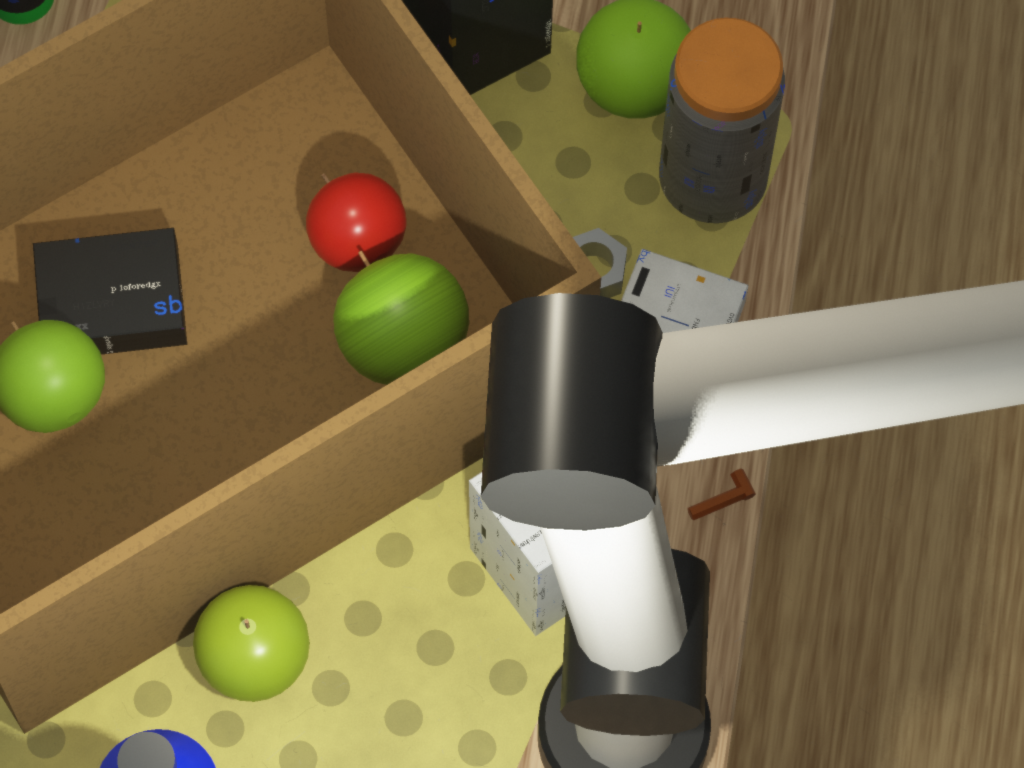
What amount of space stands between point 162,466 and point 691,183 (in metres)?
0.365

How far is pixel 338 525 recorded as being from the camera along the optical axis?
75.06 inches

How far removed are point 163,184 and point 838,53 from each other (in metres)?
1.151

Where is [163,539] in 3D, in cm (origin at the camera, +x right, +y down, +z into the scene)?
(-19.0, 8.5, 175.9)

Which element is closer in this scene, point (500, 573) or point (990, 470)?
point (500, 573)

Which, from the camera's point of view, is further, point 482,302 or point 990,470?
point 990,470

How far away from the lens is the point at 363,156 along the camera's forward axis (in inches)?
79.98

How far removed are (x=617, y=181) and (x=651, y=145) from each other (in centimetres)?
3.4

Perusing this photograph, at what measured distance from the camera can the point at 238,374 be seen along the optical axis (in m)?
1.974

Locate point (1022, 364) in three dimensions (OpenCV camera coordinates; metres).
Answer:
(0.241, -0.009, 1.522)

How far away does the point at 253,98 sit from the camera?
2047 mm

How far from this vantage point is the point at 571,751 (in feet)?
6.073

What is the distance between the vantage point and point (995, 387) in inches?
59.81

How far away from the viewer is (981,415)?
2891 millimetres

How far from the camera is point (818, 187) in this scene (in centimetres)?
297.7

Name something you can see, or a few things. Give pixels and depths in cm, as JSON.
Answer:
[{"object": "jar", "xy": [721, 120], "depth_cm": 188.9}, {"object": "box", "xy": [114, 288], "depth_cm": 196.5}]

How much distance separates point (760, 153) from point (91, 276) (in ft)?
1.359
